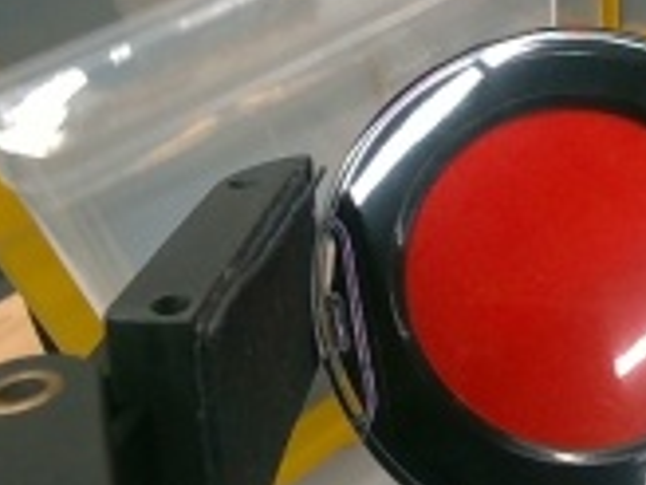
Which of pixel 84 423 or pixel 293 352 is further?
pixel 293 352

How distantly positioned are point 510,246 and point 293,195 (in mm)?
24

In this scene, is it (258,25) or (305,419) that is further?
(305,419)

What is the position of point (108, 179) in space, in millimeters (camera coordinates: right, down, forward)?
(-32, -10, 140)

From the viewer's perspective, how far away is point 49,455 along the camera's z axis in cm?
6.3

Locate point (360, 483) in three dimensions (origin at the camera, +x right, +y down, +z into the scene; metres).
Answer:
(0.019, 0.107, 0.397)

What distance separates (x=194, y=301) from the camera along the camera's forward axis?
0.07 metres

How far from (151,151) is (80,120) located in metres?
0.01

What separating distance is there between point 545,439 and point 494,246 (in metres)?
0.02

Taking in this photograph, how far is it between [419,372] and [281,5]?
7.8 cm

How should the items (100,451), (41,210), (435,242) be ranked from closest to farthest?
1. (100,451)
2. (435,242)
3. (41,210)

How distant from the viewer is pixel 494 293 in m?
0.08

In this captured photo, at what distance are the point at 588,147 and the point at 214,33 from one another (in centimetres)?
7.3

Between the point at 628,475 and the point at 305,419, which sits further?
the point at 305,419

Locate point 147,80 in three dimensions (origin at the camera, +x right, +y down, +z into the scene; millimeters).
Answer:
(-26, -25, 135)

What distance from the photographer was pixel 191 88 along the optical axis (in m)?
0.14

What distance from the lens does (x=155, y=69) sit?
0.442 feet

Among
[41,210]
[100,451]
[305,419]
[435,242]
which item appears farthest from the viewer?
[305,419]

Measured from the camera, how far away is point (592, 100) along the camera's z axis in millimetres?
83

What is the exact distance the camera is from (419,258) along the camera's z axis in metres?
0.08

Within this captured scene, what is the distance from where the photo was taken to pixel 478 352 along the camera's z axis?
0.08 meters

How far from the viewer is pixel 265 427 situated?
0.272ft
